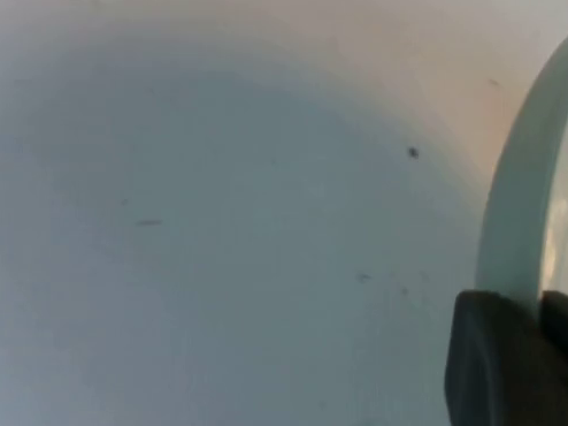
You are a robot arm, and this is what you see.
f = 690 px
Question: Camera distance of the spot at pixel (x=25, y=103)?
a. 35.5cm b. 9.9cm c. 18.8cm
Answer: c

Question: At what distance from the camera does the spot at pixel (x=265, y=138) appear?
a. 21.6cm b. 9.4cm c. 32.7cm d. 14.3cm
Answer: a

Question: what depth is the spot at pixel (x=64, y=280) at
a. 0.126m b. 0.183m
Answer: b

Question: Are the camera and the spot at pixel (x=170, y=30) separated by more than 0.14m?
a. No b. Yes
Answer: b

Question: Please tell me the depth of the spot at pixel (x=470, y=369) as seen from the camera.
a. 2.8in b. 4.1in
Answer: b

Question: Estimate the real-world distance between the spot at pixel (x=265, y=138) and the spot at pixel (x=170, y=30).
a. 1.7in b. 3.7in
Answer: a

